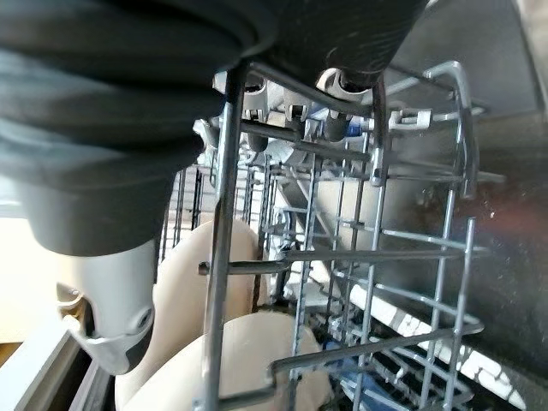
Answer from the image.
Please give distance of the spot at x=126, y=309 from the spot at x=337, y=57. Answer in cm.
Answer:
10.0cm
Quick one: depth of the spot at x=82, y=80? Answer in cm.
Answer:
4.8cm
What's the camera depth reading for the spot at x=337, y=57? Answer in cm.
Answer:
7.7cm
